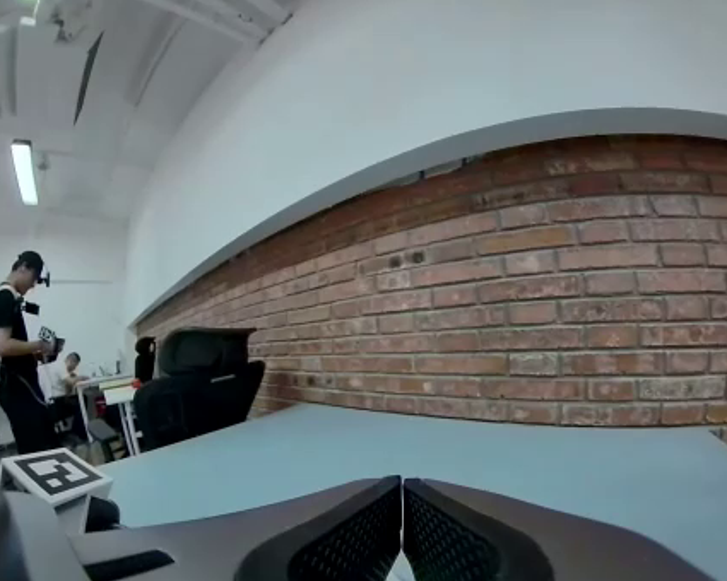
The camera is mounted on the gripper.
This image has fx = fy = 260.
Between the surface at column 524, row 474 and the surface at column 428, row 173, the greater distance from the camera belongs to the surface at column 428, row 173.
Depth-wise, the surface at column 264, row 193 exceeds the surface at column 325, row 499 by 0.84 meters.
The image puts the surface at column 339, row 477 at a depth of 0.37 meters.
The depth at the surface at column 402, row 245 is 0.71 meters.
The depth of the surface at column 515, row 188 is 0.55 meters.
